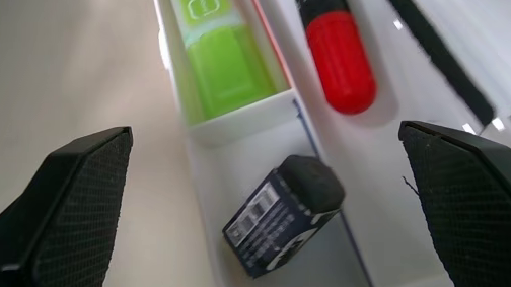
How wide is the small dark block, so I know how far to open the claw, in cm? Format: JSON
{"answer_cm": 1.7}
Longest side of the small dark block — how long, in cm? Format: JSON
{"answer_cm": 3.3}
Please report the distance between the lens and the small dark block. Measure in cm. Format: JSON
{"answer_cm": 9.4}
